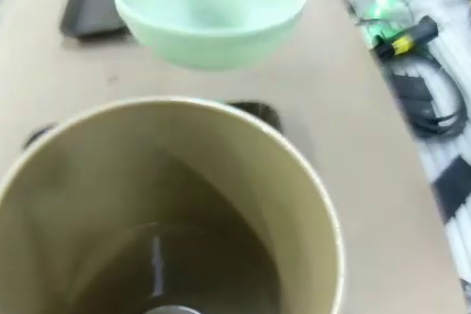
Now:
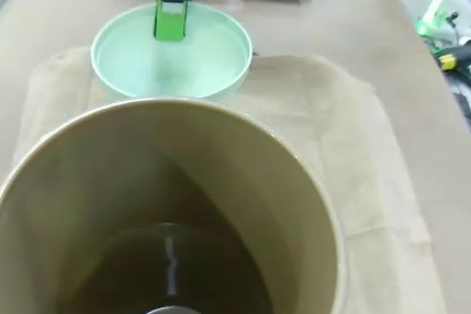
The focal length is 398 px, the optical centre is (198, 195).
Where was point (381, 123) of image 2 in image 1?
[314, 146]
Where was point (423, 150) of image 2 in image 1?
[356, 167]
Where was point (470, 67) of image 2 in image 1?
[428, 44]
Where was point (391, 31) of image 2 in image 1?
[329, 39]
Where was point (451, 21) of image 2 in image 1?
out of view
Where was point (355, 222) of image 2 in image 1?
hidden
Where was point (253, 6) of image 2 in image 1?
hidden
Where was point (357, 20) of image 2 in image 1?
[294, 34]
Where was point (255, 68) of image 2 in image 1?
hidden
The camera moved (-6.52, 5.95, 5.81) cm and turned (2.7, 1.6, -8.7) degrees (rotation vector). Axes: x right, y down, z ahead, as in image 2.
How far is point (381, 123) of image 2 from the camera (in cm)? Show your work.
Same point in image 1: (314, 146)
Lens distortion: too large to triangulate
Depth by eye: about 37.5 cm
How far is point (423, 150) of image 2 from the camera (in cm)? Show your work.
Same point in image 1: (356, 167)
Lens distortion: too large to triangulate
Depth by eye: about 35.7 cm
